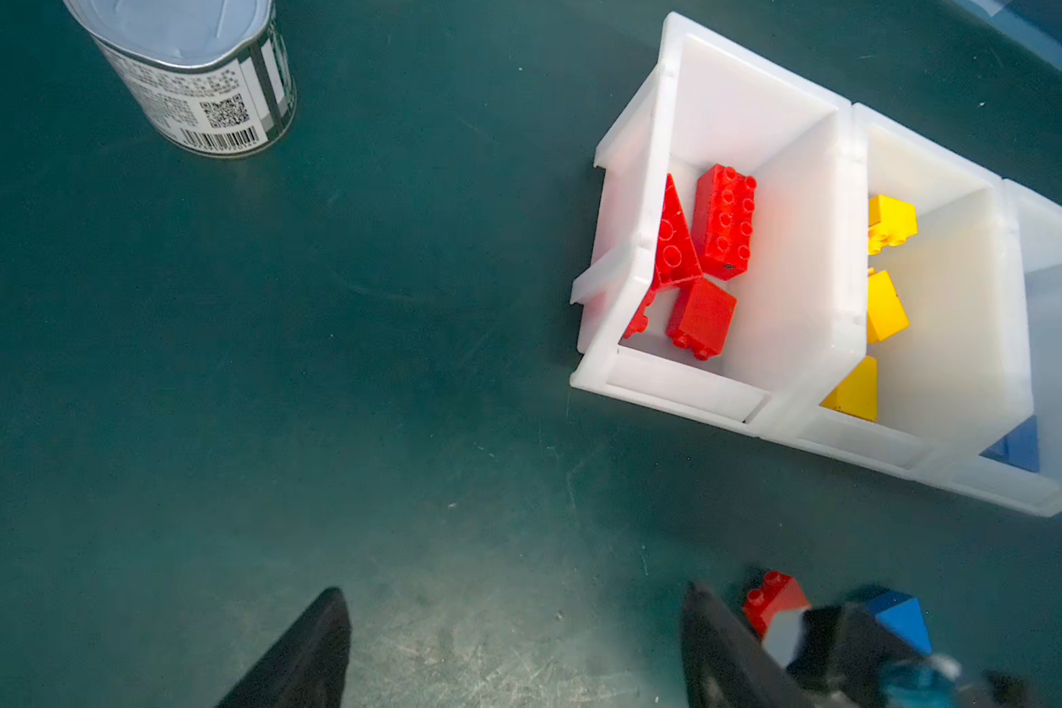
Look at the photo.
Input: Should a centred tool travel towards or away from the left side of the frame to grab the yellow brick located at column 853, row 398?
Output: away from
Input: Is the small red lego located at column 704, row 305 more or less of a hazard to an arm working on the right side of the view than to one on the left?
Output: more
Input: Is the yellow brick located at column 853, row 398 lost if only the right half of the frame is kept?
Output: no
